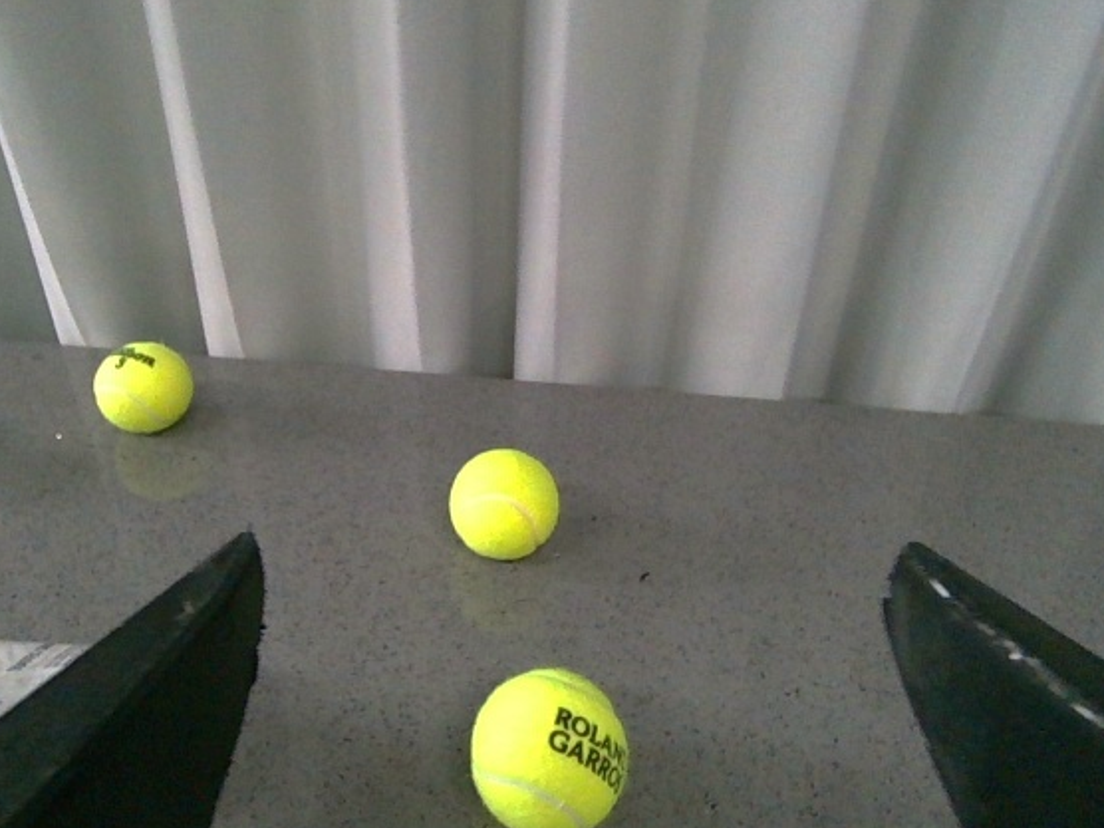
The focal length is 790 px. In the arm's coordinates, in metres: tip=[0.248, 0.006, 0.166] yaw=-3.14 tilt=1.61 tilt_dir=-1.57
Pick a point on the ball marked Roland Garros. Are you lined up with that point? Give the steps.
Ball marked Roland Garros: pixel (551, 753)
Spot straight below the gripper: below the image
Gap right in the image ≈ 0.008 m
Gap up in the image ≈ 0.125 m
Image right, in the arm's axes = (cos(yaw), sin(yaw)) = (cos(-3.14), sin(-3.14)) = (-1.000, -0.002)
Image up, in the arm's axes = (-sin(yaw), cos(yaw)) = (0.002, -1.000)
Move = gap right * image right + gap up * image up = 0.008 * (-1.000, -0.002) + 0.125 * (0.002, -1.000) = (-0.008, -0.125) m
New position = tip + move = (0.248, 0.006) + (-0.008, -0.125) = (0.240, -0.119) m
Length of the move = sqrt((-0.008)^2 + (-0.125)^2) = 0.125 m
Lined up (within 0.02 m)? 0.125 >= 0.02, so no
